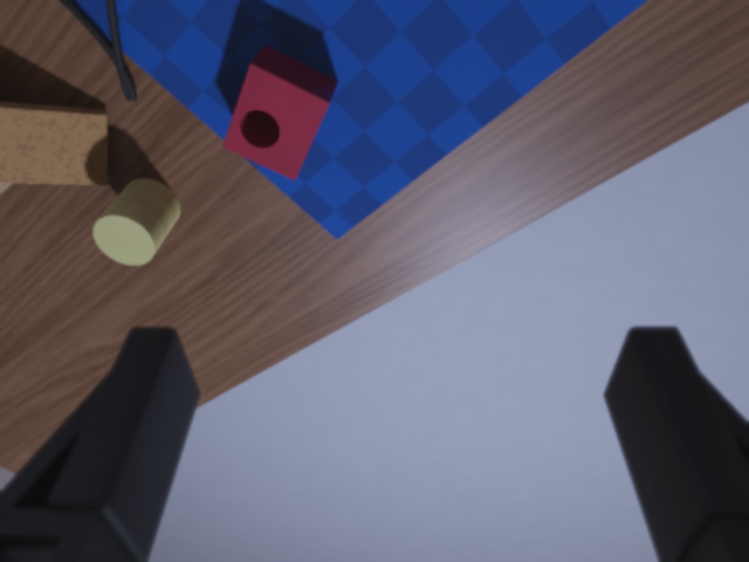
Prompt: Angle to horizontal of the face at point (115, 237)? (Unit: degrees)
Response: 0

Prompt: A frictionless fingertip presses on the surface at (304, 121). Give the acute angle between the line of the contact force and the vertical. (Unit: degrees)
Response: 0

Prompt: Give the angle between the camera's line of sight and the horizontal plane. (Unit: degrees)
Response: 50

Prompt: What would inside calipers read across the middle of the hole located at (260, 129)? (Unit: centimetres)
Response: 2.8

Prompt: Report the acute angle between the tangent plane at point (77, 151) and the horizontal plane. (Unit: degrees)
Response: 28

